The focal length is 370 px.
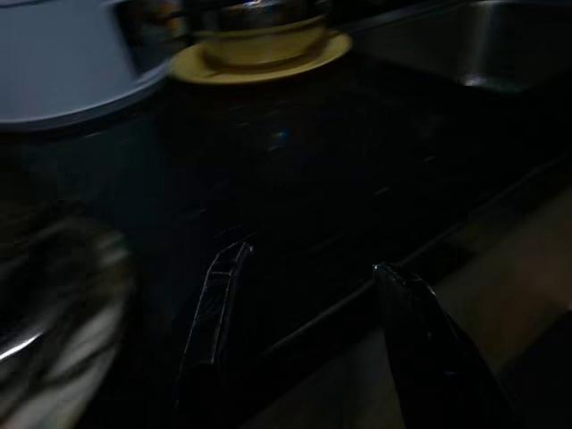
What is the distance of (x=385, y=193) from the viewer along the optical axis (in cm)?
22.2

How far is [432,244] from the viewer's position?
17.3cm

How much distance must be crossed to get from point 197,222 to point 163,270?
41 millimetres

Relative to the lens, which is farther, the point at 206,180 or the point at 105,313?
the point at 206,180

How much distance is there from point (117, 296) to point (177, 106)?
281 millimetres

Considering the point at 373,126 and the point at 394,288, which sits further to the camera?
the point at 373,126

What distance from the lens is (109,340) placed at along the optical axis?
0.447ft

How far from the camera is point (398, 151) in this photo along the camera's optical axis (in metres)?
0.261

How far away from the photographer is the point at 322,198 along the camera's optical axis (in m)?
0.225

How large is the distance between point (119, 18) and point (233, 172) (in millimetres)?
240

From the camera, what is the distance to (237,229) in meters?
0.212

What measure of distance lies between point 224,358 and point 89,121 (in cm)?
39.2

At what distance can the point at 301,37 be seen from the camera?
0.417 m

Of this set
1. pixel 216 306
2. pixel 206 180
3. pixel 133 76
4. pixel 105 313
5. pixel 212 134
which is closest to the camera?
pixel 216 306

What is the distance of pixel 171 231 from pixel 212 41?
284mm

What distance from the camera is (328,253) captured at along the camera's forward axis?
185mm

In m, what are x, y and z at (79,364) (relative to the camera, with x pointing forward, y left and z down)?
(0.129, 0.074, 0.055)

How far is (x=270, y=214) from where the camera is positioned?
219 mm

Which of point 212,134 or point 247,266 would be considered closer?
point 247,266

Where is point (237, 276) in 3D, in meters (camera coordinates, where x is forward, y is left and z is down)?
(0.086, 0.012, 0.016)

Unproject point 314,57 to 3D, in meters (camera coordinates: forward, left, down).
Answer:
(0.438, -0.034, -0.183)

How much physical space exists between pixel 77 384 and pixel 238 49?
37.8cm

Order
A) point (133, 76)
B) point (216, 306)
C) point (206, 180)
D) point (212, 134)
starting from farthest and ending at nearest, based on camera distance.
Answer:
point (133, 76), point (212, 134), point (206, 180), point (216, 306)
